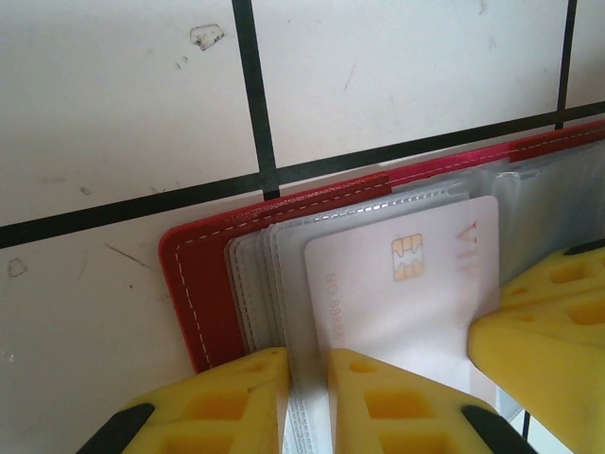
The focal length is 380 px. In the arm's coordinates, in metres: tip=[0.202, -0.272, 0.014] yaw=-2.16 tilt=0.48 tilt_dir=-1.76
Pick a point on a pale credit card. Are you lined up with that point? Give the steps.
Pale credit card: pixel (378, 312)
Where the gripper would land: (306, 365)
Offset right in the image ≈ 0.019 m
Offset up in the image ≈ 0.011 m
Image right, in the arm's axes = (cos(yaw), sin(yaw)) = (cos(-2.16), sin(-2.16)) = (-0.556, -0.831)
Image up, in the arm's axes = (-sin(yaw), cos(yaw)) = (0.831, -0.556)
Move = offset right × image right + offset up × image up = 0.019 × (-0.556, -0.831) + 0.011 × (0.831, -0.556) = (-0.001, -0.022) m
Goal = tip + move = (0.202, -0.272) + (-0.001, -0.022) = (0.201, -0.294) m
Distance to move = √((-0.001)² + (-0.022)²) = 0.022 m
Lined up (within 0.02 m)? 0.022 ≥ 0.02, so no
